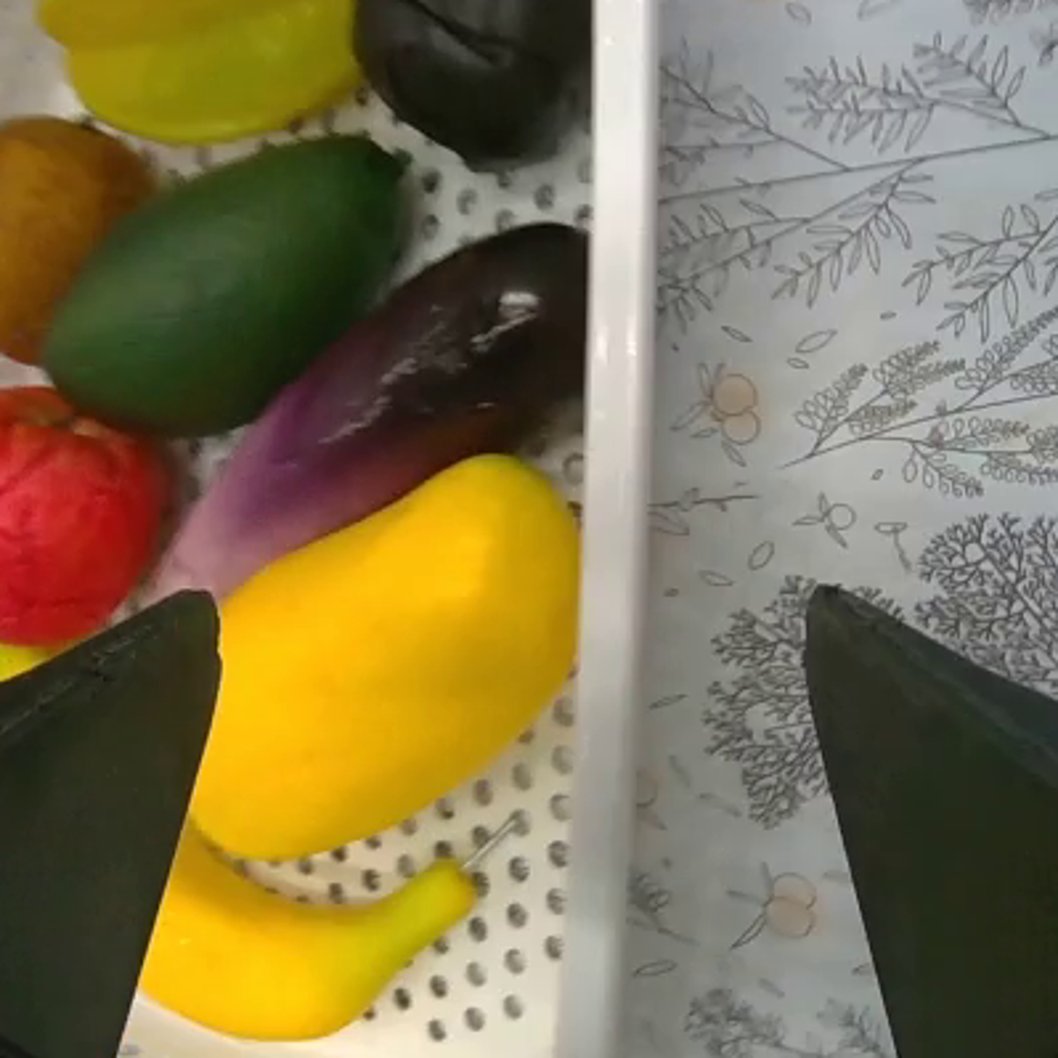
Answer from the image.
To close the gap between the green fruit at (245, 269) and the red fruit at (33, 507) by moving only the red fruit at (33, 507), which way should the arm slide it in the image, left or right?
(A) right
(B) left
A

Which way should the camera pan to push the red fruit at (33, 507) out of the frame as quickly as possible: right or left?
(A) right
(B) left
A

